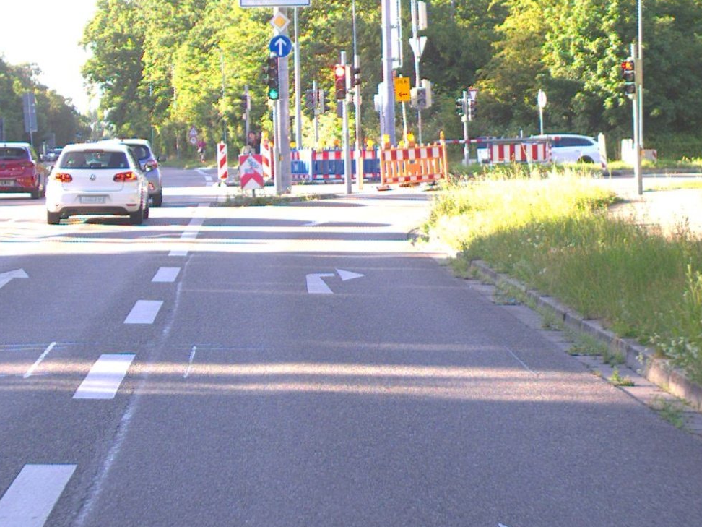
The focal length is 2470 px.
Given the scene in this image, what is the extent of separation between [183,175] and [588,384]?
3882cm

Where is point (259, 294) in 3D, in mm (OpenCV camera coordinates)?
(-914, 311, 24883)

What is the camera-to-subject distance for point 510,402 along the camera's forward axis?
49.1 ft

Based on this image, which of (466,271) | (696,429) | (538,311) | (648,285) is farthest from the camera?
(466,271)

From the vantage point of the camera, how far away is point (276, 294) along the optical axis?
2484cm

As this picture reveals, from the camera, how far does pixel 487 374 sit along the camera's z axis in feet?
55.3

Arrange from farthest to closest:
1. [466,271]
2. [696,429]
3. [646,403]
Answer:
[466,271], [646,403], [696,429]

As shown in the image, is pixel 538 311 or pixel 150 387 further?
pixel 538 311

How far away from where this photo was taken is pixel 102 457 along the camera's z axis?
1237 centimetres

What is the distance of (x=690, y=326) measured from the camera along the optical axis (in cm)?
1656

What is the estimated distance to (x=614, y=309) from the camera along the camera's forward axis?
1995cm

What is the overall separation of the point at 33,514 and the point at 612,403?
5.38 meters

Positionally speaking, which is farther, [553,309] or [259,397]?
[553,309]

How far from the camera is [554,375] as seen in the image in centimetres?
1672

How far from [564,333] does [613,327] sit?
0.92 metres

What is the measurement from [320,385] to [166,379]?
1105 millimetres

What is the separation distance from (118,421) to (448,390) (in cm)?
265

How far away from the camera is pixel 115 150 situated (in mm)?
44969

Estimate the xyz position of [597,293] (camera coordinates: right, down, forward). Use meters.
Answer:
(2.07, 0.24, 20.80)

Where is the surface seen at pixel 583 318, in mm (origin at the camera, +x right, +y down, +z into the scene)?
(1953, 457, 20845)

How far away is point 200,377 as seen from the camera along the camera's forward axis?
649 inches

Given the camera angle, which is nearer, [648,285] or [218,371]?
[218,371]

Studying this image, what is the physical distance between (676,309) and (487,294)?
303 inches
